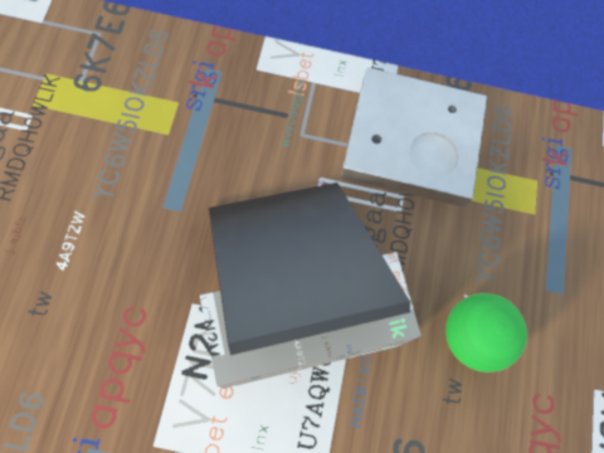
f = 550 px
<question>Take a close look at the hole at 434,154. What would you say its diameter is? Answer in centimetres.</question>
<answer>3.1 centimetres</answer>
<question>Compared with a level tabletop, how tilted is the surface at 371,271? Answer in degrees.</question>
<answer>41 deg</answer>
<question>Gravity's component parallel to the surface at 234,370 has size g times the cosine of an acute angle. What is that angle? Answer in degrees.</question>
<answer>90 deg</answer>
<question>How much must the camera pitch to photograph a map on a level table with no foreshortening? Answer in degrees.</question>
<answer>18 deg</answer>
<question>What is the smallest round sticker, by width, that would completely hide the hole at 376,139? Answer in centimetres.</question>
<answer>0.7 centimetres</answer>
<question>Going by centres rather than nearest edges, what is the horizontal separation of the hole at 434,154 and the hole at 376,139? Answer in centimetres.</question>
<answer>3.7 centimetres</answer>
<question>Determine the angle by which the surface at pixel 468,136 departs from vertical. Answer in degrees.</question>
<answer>90 deg</answer>
